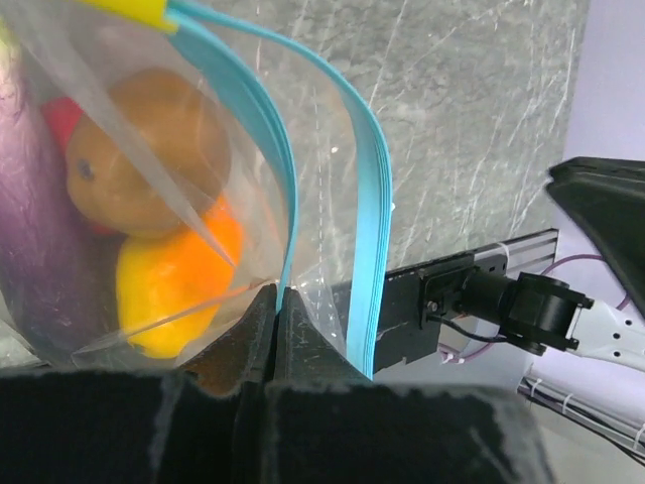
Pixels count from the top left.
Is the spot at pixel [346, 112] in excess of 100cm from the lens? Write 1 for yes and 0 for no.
0
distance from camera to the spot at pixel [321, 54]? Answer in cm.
37.1cm
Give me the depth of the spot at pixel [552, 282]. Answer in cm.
50.0cm
